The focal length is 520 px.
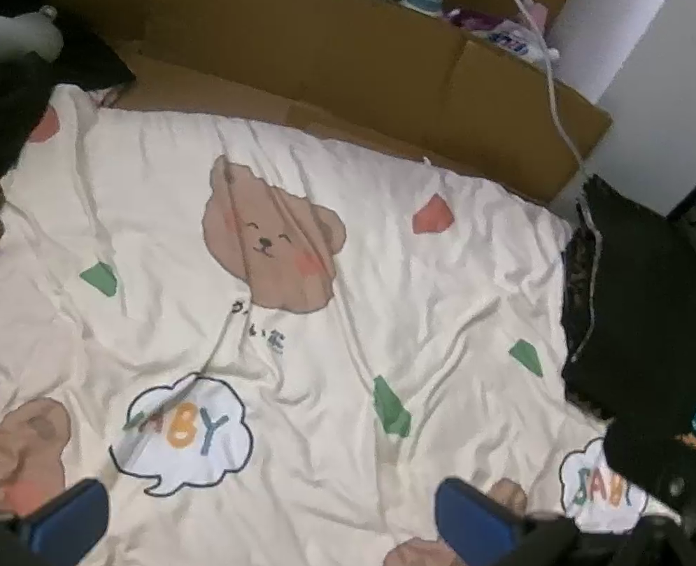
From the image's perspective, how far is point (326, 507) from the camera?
1.561 feet

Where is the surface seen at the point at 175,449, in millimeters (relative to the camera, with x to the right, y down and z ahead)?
(-169, 163, 470)

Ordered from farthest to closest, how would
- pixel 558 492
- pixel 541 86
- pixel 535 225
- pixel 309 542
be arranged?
pixel 535 225 → pixel 541 86 → pixel 558 492 → pixel 309 542

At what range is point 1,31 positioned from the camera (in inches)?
20.22

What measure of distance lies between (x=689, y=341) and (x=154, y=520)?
0.740 m

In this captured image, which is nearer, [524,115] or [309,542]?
[309,542]

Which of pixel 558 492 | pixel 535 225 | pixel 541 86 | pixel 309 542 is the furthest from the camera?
pixel 535 225

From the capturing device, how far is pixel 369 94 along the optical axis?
0.763m

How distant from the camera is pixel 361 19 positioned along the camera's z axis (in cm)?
67.1

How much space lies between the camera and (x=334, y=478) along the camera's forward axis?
494 mm

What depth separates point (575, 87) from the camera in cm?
72.7

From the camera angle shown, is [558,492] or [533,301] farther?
[533,301]

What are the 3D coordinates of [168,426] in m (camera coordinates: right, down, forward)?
(-0.179, 0.143, 0.483)

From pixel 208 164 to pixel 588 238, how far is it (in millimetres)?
529

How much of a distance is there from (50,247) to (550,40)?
91.6cm

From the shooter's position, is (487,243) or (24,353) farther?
(487,243)

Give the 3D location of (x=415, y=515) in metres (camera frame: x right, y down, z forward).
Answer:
(0.076, 0.238, 0.497)

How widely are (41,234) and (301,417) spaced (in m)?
0.378

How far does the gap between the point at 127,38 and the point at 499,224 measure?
2.228 ft

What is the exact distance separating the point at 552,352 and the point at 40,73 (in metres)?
0.773

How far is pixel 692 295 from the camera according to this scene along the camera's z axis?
26.62 inches

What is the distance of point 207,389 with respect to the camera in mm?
512

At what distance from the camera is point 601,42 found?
661 millimetres
